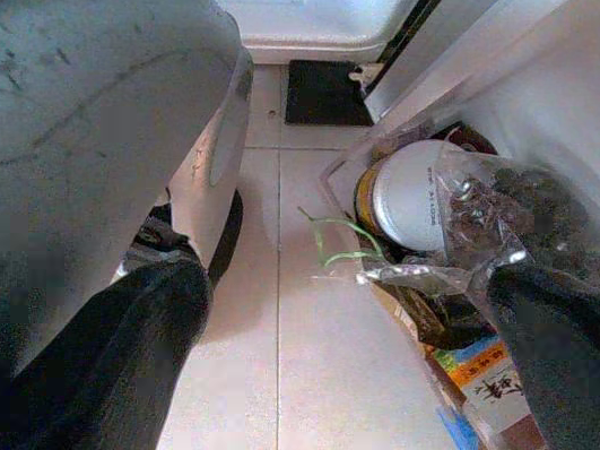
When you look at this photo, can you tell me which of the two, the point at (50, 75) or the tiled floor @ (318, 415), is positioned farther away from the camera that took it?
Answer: the tiled floor @ (318, 415)
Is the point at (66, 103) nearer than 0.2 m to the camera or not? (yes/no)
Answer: yes
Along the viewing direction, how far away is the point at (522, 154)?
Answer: 0.290 m
